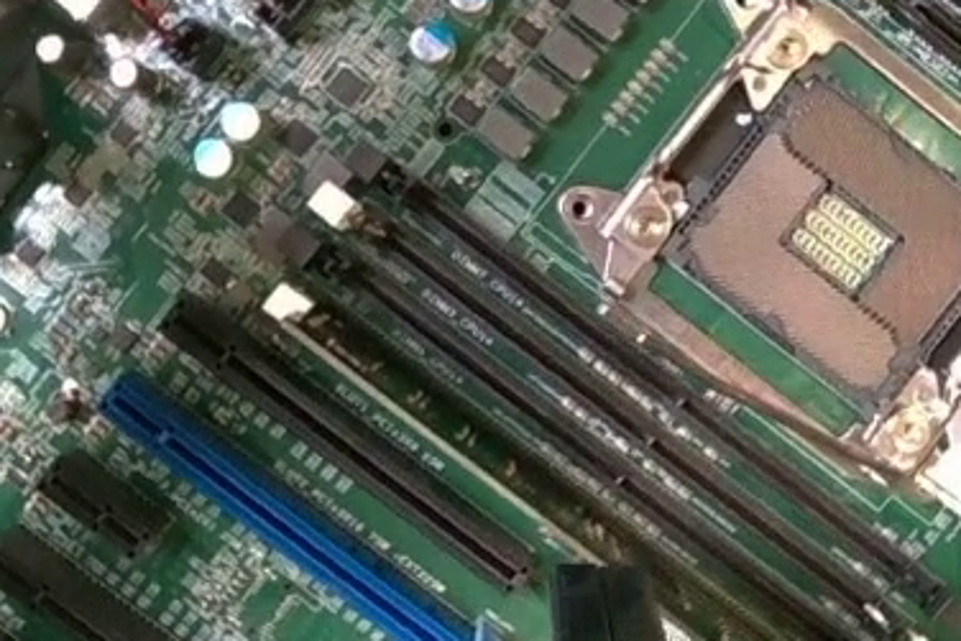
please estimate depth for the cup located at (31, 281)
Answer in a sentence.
I don't see the cup anywhere in the frame.
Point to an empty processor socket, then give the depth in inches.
(834, 238), 8.3 inches
